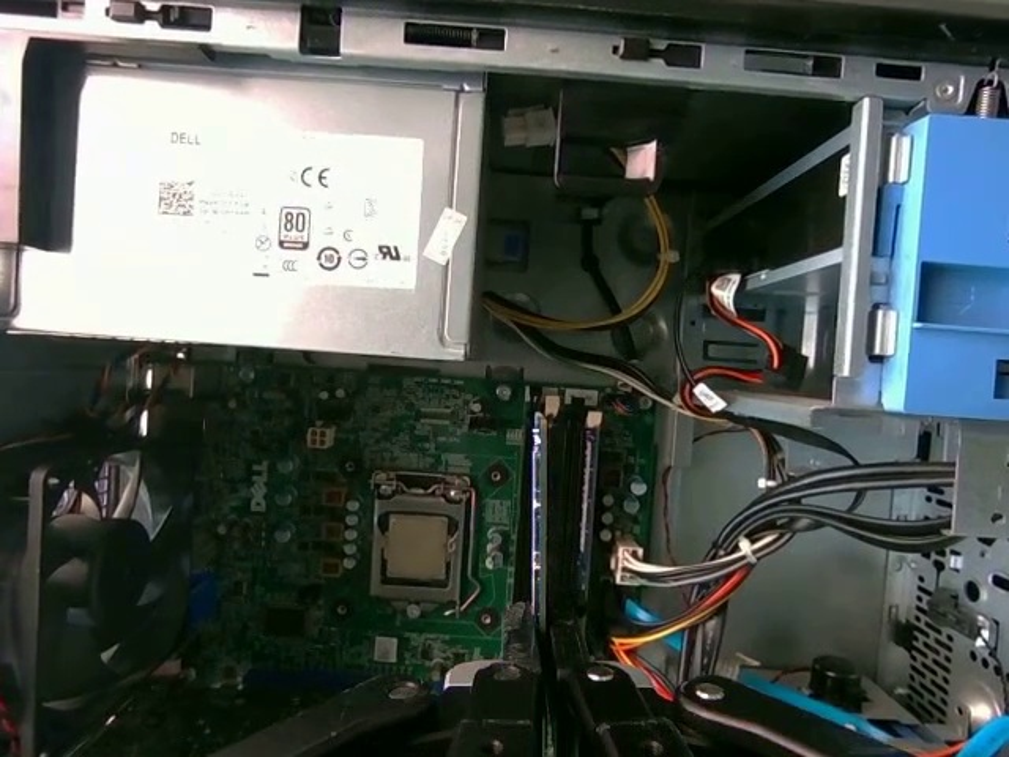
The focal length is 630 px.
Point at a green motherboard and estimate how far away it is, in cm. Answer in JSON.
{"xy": [363, 489], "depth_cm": 32.1}
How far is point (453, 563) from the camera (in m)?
0.320
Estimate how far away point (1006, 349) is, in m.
0.168
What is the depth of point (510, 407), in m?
0.322
